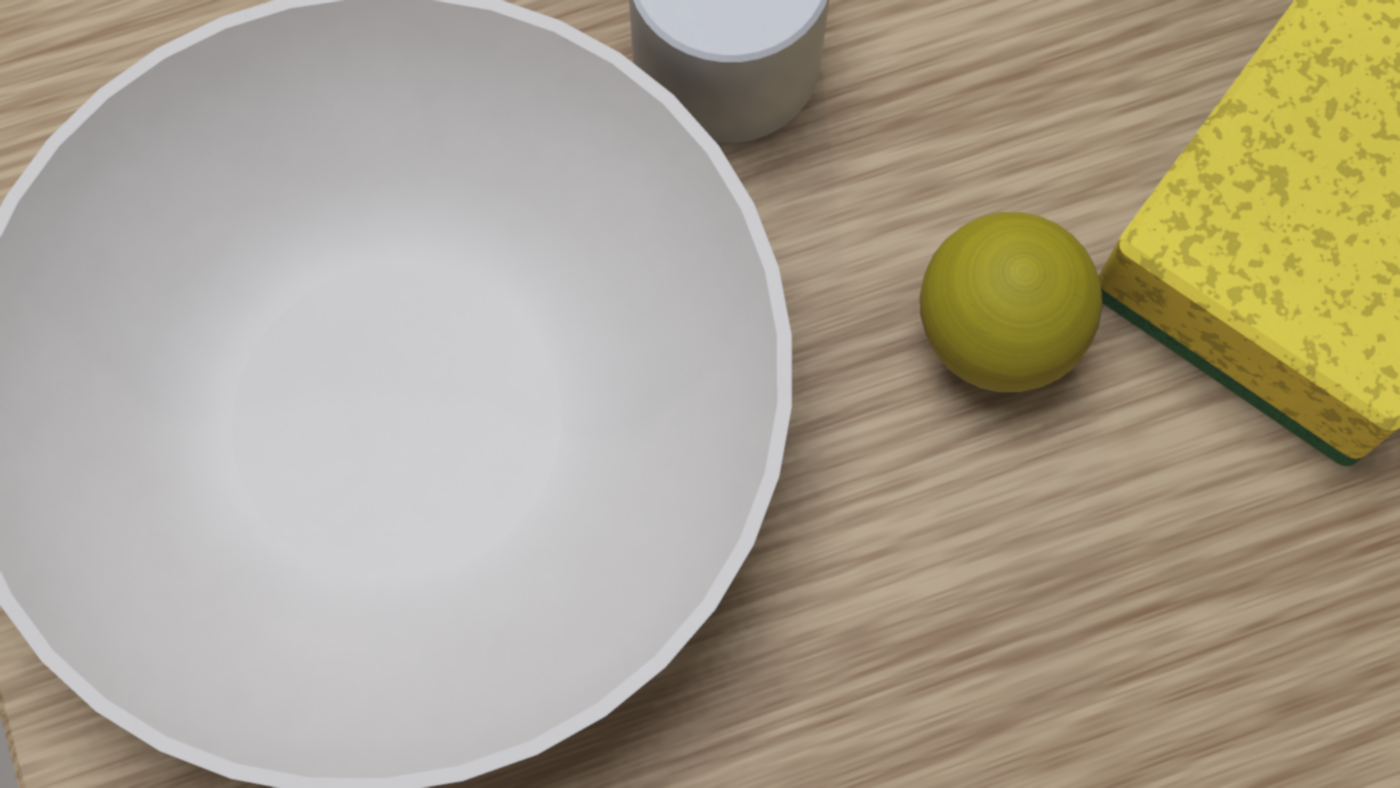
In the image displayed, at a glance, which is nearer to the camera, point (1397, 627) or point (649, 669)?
point (649, 669)

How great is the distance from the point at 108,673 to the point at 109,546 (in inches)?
1.42

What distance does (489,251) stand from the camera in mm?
474

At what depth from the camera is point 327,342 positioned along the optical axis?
469 mm

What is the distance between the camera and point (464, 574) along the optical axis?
0.453 m

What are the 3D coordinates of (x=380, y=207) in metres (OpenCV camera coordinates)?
(-0.074, -0.043, 0.475)

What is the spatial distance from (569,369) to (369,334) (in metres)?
0.047

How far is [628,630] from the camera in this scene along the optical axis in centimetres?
42.6

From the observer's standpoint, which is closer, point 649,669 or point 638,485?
point 649,669

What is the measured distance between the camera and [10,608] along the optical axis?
0.410m

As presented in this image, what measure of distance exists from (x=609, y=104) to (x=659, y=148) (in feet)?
0.050

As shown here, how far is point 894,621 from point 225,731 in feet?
0.481

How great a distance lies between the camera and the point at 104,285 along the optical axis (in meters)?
0.455

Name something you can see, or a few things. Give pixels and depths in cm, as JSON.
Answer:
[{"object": "ball", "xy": [1011, 302], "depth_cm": 43.5}]

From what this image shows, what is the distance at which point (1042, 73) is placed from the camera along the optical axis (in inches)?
19.41

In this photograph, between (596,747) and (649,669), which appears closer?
(649,669)

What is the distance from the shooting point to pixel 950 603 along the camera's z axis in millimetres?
456

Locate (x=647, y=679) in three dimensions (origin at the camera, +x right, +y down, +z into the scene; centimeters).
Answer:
(-1.0, 5.7, 40.7)
